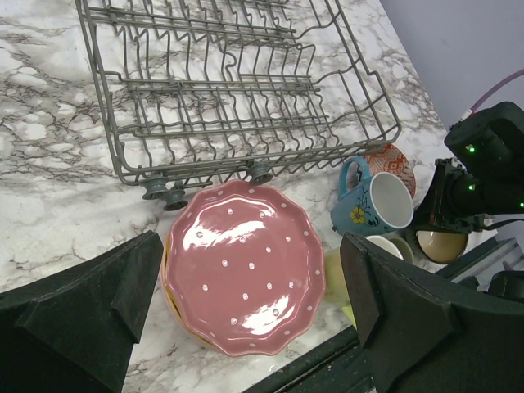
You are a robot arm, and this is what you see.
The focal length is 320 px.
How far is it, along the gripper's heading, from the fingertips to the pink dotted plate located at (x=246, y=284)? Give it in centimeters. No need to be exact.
8 centimeters
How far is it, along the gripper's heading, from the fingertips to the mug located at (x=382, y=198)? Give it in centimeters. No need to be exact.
22 centimeters
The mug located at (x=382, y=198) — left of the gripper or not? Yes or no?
No
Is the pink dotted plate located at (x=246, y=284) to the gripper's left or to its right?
Left
